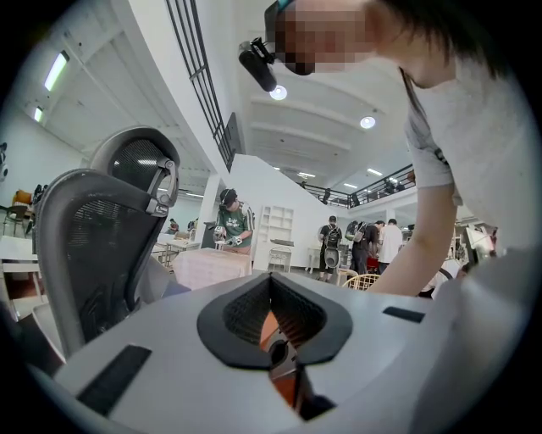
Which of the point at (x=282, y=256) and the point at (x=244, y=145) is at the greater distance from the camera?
point at (x=244, y=145)
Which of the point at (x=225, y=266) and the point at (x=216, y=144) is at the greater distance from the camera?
point at (x=216, y=144)
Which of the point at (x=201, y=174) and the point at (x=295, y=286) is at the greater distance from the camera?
point at (x=201, y=174)
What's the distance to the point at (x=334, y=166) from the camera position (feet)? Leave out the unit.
18.6
